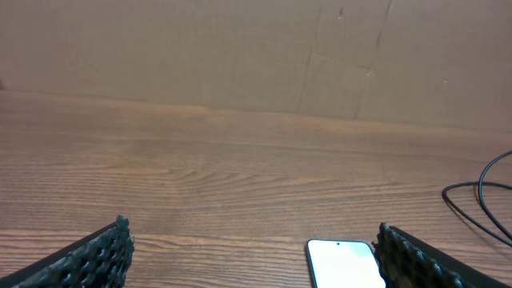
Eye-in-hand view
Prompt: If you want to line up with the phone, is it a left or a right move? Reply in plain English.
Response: Right, I think.

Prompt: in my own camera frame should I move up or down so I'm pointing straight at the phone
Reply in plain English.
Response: Direction: down.

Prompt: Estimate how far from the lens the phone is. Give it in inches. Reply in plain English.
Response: About 10.6in.

